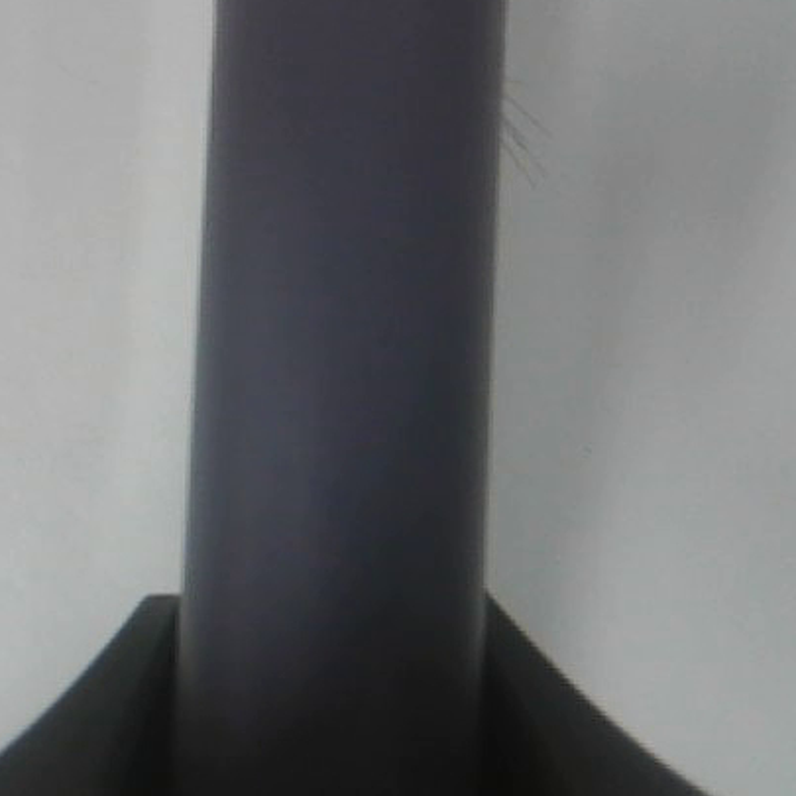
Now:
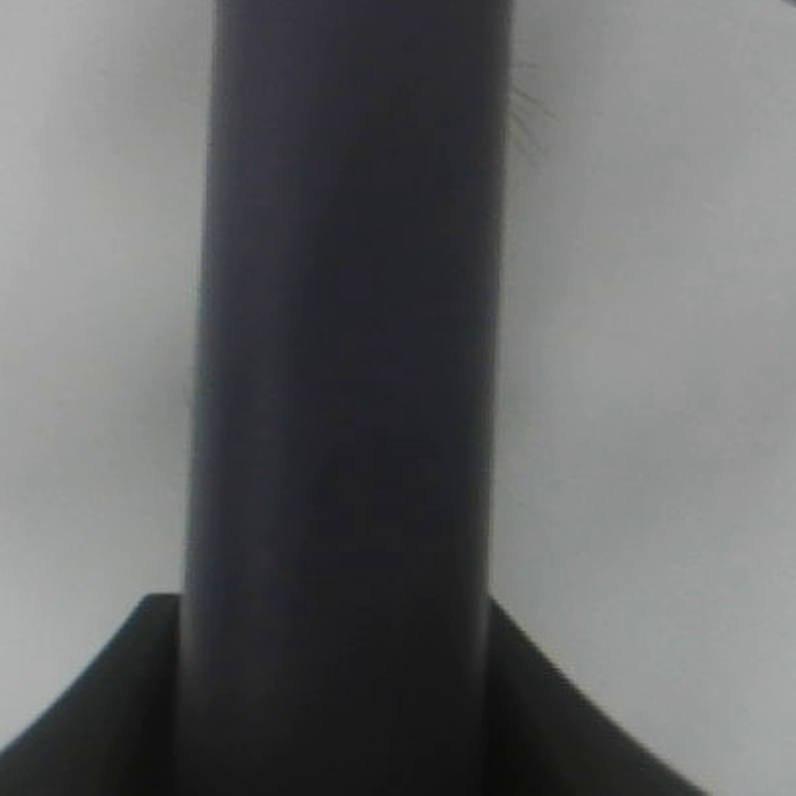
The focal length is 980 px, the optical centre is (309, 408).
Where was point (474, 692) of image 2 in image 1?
on the gripper
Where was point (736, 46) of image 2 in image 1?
out of view
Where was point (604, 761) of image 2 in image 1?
on the gripper
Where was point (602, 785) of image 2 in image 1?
on the gripper
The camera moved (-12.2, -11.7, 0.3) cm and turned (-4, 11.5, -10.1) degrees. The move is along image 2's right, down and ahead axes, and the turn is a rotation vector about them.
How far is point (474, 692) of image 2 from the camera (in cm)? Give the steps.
Match in image 1: it moves with the camera, so can't triangulate
Estimated depth ≈ 9.4 cm
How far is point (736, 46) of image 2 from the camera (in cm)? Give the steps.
Match in image 1: out of view, so can't triangulate
Estimated depth ≈ 19.2 cm
